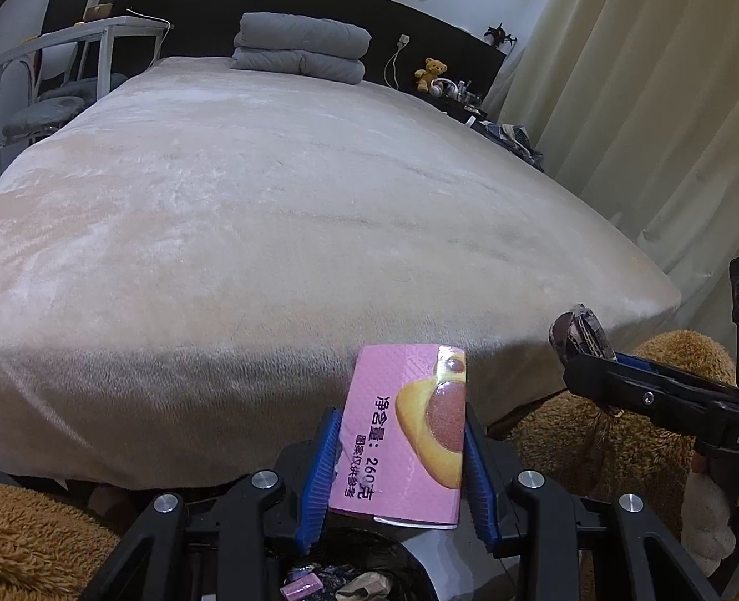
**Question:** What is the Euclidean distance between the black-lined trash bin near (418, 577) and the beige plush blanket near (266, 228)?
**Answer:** Roughly 46.8 centimeters.

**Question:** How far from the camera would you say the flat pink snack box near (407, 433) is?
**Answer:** Roughly 9.7 centimeters.

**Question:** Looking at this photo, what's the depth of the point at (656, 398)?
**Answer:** Roughly 9.7 centimeters.

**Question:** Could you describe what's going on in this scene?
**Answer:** A gripper holds a pink printed cardboard piece in front of a bed with a pale plush cover. Folded grey bedding sits at the far end of the bed, with a teddy bear and headphones nearby and a long pale curtain on the right. Below the gripper is a black-lined bin with some rubbish in it, and another gripper reaches in from the right.

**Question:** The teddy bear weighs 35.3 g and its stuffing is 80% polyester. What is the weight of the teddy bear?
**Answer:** 35.3 g

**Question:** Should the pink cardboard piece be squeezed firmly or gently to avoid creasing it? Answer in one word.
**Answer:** Gently

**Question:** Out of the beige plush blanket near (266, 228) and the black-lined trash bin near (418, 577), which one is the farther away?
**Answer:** The black-lined trash bin.

